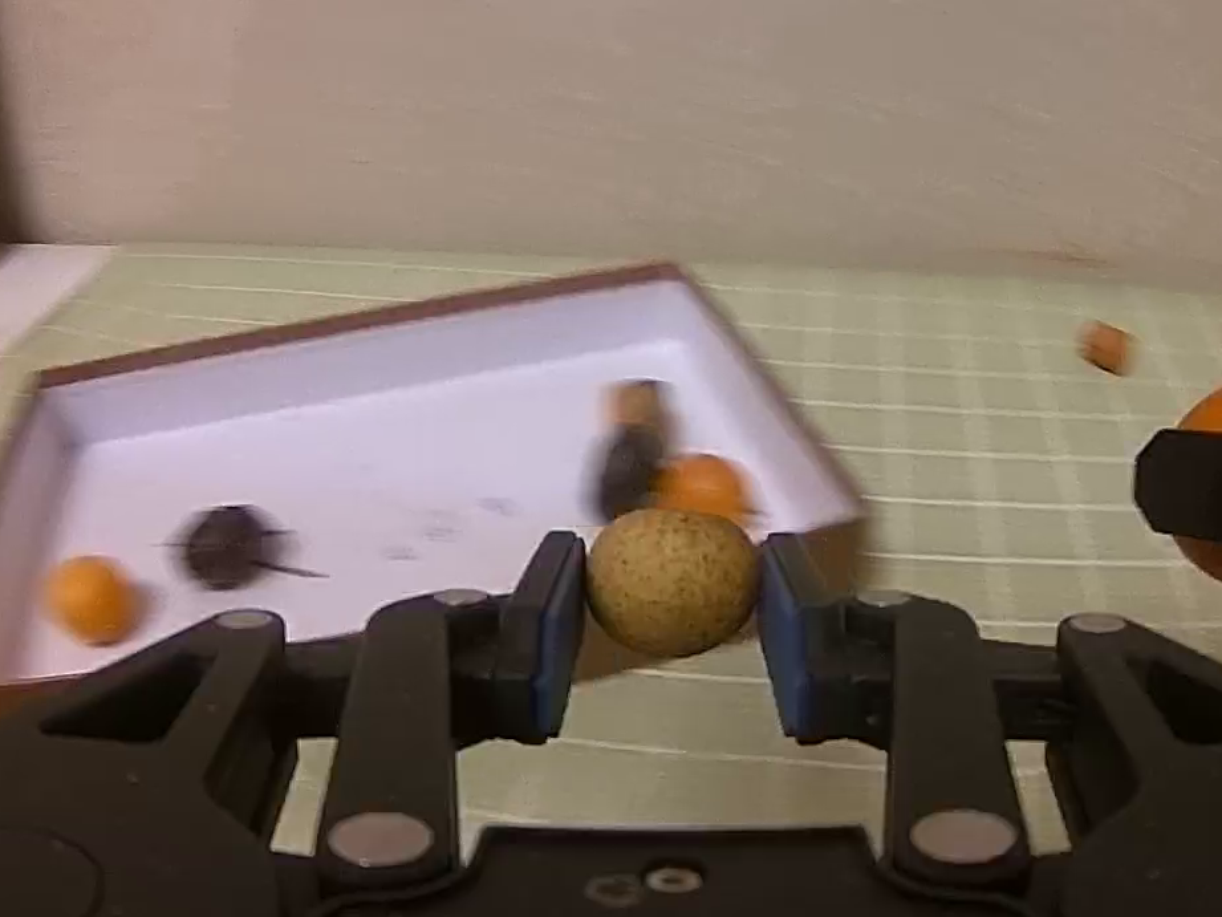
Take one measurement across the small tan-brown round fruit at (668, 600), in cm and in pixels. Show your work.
Actual size ≈ 2.0 cm
Edge pixels: (663, 655), (678, 511)
Size in the image = √((678 - 663)² + (655 - 511)²) = 145 px
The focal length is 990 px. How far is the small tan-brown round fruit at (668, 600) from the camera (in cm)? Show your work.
Distance = focal length × actual size / size in the image = 990 × 2.0 / 145 = 13.7 cm
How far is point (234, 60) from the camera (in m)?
0.583
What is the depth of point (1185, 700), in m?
0.081
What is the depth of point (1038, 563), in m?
0.355
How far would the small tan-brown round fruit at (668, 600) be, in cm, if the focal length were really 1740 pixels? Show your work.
Distance = focal length × actual size / size in the image = 1740 × 2.0 / 145 = 24.0 cm
